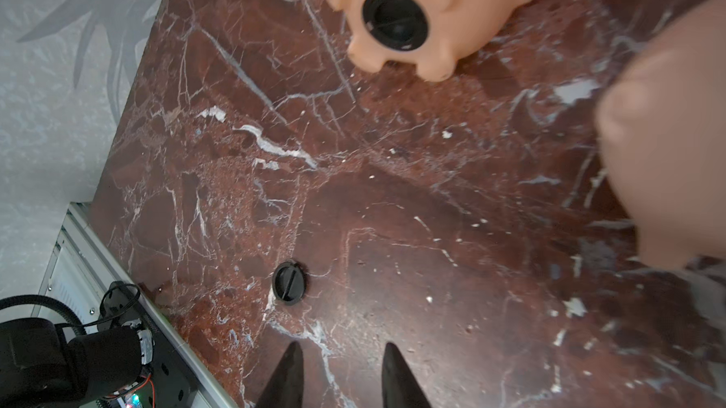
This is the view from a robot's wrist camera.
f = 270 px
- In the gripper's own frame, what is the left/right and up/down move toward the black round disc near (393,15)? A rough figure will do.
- 1 inch to the right / 4 inches up
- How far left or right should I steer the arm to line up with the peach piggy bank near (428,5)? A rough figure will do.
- 2 inches to the right
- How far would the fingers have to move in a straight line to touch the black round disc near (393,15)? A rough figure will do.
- about 7 inches
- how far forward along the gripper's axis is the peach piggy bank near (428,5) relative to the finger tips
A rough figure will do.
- about 4 inches
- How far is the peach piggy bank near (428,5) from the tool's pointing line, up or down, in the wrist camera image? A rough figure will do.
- 4 inches up
